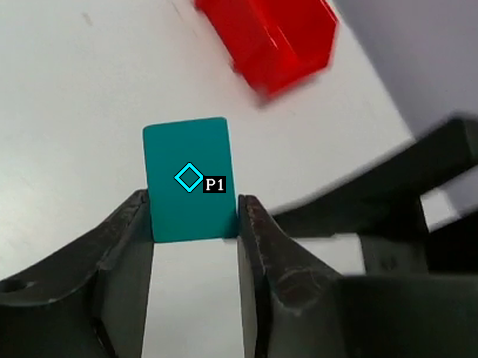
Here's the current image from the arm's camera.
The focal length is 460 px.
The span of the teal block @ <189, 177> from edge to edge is 26 mm.
